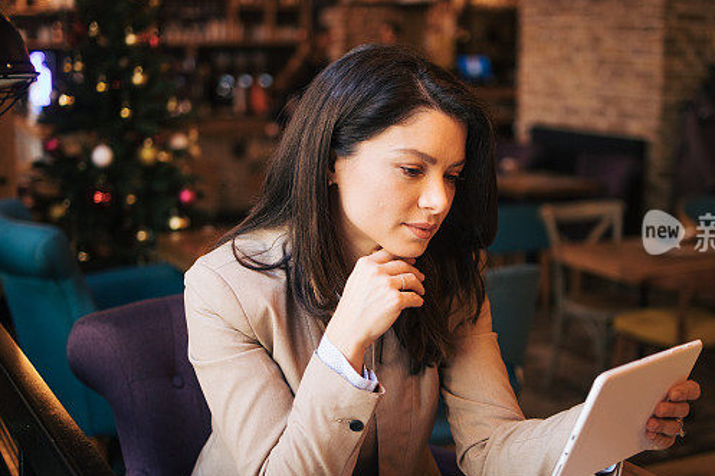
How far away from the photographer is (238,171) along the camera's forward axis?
34.4 ft

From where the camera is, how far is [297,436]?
1.61m

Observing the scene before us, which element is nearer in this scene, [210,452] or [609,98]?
[210,452]

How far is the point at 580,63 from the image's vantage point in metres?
8.02

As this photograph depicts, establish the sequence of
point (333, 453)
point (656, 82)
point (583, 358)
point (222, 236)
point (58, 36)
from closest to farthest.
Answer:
point (333, 453)
point (222, 236)
point (583, 358)
point (656, 82)
point (58, 36)

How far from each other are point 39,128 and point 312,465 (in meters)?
6.99

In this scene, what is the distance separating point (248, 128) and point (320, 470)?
8691 millimetres

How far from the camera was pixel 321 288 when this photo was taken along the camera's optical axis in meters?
1.79

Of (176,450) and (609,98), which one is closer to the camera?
(176,450)

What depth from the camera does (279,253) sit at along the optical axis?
1.84 metres

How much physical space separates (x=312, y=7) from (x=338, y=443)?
10.3 metres

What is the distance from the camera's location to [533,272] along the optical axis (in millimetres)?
3428

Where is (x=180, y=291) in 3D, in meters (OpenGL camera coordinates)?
(-0.64, -0.19, -3.83)

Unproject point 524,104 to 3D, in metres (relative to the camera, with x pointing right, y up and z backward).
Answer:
(1.41, 1.13, -8.81)

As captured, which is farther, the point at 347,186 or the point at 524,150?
the point at 524,150

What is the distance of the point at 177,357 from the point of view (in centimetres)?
232

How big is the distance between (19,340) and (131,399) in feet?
4.90

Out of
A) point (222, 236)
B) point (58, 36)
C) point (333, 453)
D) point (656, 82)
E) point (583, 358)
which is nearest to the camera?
point (333, 453)

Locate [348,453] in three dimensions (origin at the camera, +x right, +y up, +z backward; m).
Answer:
(-0.01, -0.33, -1.62)

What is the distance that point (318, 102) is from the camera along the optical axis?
179cm

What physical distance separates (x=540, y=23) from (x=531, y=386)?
412cm

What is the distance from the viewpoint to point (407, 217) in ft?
5.54

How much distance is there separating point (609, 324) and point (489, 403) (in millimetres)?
3963
